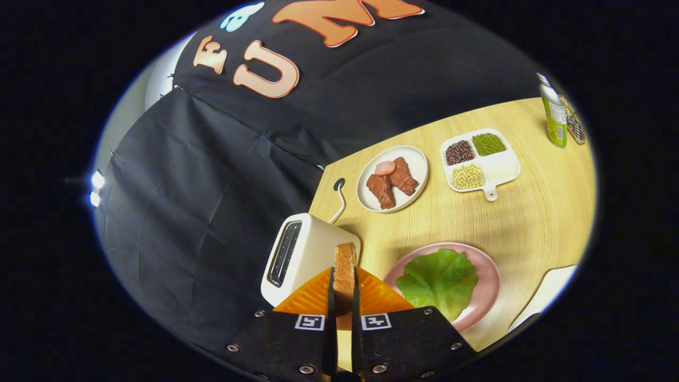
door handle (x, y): no door handle in this image
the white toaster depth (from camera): 0.260 m
